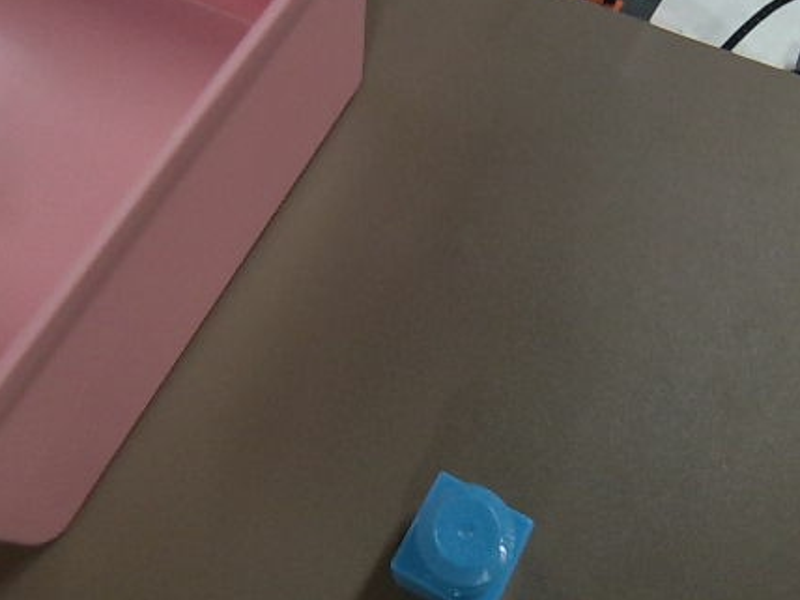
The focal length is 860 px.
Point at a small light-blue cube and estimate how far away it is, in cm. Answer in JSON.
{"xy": [464, 542], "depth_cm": 22.9}
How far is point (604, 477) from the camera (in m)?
0.29
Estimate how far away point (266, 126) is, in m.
0.28
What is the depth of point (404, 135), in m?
0.35
